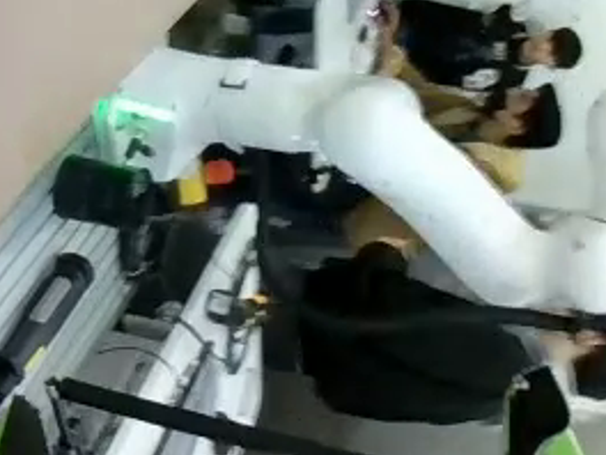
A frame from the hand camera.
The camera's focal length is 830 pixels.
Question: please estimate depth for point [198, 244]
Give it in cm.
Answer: Looks like 134.0 centimeters.

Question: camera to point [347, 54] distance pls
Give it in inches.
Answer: I'd estimate 99.8 inches.

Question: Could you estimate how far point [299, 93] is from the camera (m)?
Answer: The camera is 1.037 meters from point [299, 93].

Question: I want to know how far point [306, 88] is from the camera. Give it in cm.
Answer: I'd say 104.0 centimeters.

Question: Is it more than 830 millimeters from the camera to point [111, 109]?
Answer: Yes

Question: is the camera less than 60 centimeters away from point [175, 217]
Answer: No

